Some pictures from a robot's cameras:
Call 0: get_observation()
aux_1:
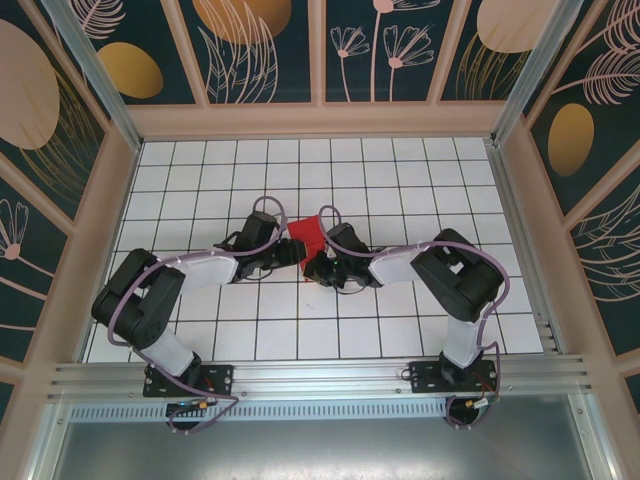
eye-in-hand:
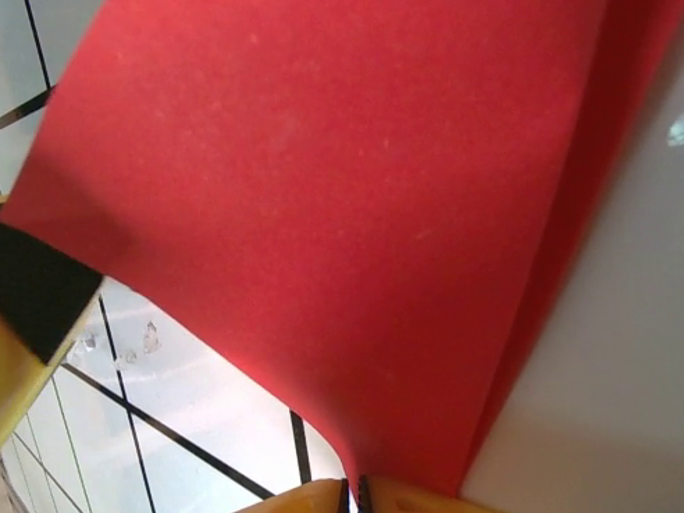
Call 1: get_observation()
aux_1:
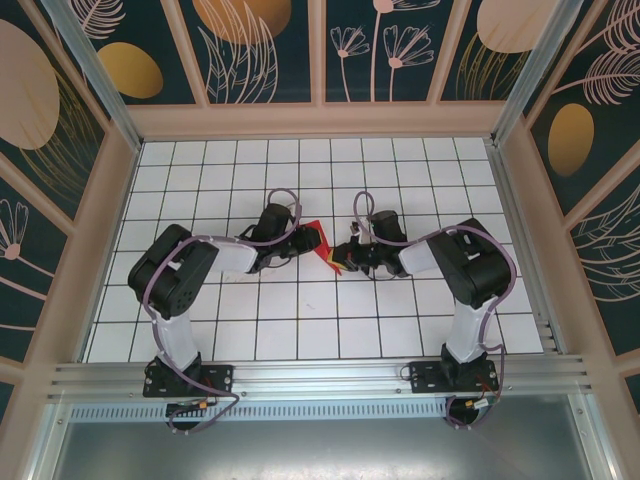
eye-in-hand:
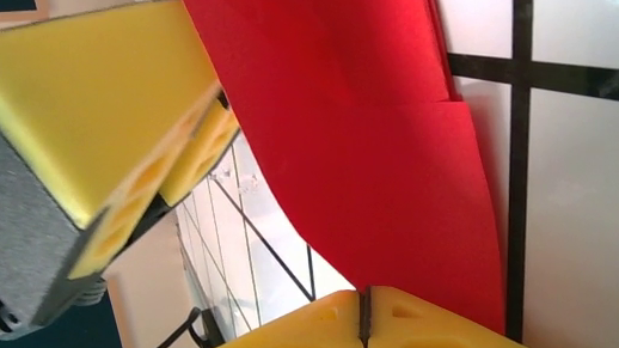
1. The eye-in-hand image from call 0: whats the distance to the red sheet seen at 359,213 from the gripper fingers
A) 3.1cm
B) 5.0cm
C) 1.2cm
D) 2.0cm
B) 5.0cm
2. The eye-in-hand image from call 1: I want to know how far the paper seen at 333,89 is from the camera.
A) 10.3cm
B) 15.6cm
A) 10.3cm
